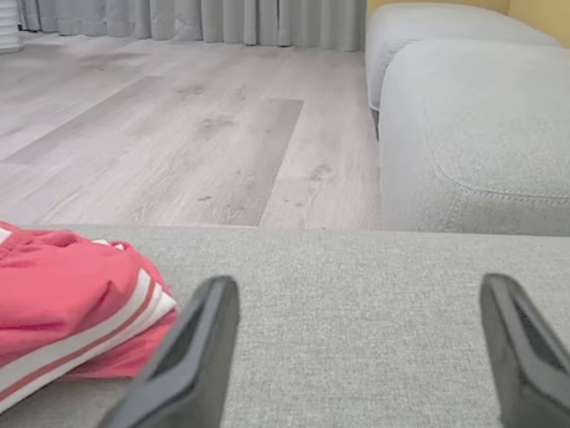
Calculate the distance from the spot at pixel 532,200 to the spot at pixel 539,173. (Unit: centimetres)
Approx. 4.2 cm

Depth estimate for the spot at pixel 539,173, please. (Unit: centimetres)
Approx. 65.1 cm

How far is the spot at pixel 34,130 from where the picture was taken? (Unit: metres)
Approx. 1.970 m

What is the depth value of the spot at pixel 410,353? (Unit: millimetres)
Approx. 284 mm

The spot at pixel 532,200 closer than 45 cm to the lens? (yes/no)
No

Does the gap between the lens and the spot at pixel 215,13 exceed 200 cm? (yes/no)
Yes

